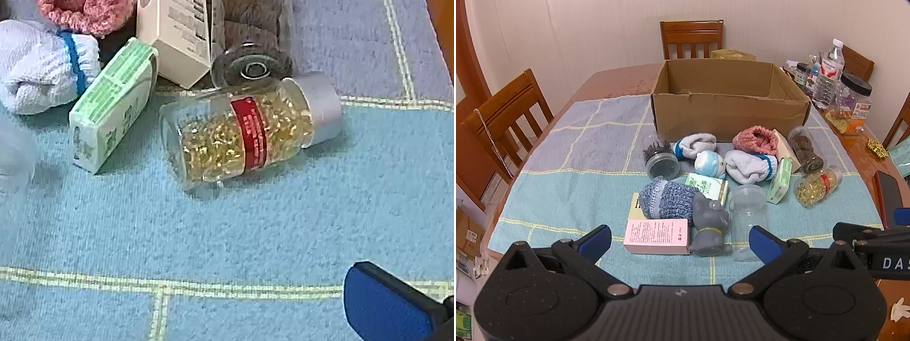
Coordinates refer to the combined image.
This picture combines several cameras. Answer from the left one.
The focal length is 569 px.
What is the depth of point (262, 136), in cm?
28.3
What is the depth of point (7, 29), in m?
0.319
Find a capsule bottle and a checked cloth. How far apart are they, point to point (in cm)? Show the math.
Capsule bottle: at (248, 131), depth ≈ 28.1 cm
Checked cloth: at (259, 218), depth ≈ 29.7 cm
Offset in the image plane ≈ 4.7 cm
Depth offset = 29.7 - 28.1 = 1.6 cm
Straight-line distance = √(offset in the image plane² + depth offset²) = √(4.7² + 1.6²) = 5.0 cm
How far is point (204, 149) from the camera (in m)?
0.286
